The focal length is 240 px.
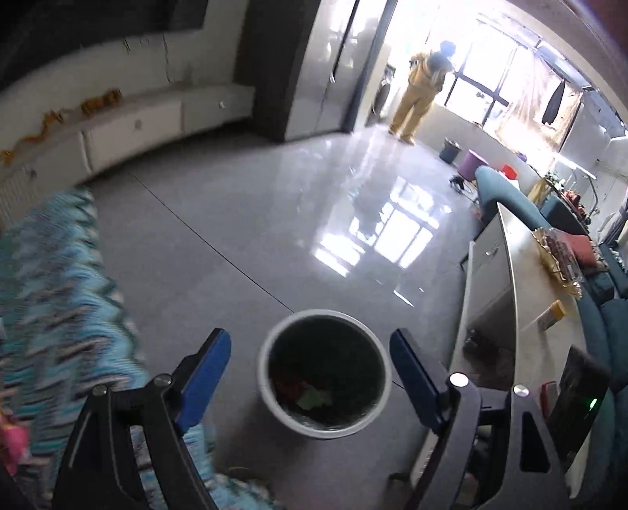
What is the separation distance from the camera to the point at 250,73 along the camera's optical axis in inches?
52.78

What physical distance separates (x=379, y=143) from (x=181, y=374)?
8.327ft

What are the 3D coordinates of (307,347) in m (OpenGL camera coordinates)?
(-0.013, -0.203, -0.505)

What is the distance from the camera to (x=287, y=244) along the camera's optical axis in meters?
0.938

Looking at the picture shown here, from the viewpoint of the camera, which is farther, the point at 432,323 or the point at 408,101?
the point at 408,101

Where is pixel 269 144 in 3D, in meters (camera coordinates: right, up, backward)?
(-0.302, 0.764, -1.528)

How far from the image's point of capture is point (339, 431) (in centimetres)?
31.5

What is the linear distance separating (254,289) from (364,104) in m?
2.155

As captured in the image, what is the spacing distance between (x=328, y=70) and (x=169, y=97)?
1084mm

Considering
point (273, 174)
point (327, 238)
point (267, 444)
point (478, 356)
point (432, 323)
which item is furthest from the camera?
point (273, 174)

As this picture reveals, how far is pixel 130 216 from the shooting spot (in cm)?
81.3

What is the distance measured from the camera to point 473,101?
2276 millimetres

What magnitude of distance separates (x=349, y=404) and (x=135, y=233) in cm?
93.9

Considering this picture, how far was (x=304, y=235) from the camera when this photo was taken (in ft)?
3.277

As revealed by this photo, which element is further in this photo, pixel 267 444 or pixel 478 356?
pixel 478 356

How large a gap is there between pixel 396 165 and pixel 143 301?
2010 mm

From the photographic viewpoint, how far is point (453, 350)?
0.787 m

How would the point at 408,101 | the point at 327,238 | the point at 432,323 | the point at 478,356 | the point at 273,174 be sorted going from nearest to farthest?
the point at 478,356
the point at 432,323
the point at 327,238
the point at 273,174
the point at 408,101

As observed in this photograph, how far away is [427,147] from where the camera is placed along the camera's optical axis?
115.26 inches

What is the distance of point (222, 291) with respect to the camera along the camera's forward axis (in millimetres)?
722

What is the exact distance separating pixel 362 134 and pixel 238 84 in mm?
1356

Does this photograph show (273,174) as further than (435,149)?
No

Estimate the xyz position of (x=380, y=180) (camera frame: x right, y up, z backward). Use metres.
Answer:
(0.460, 0.518, -1.584)
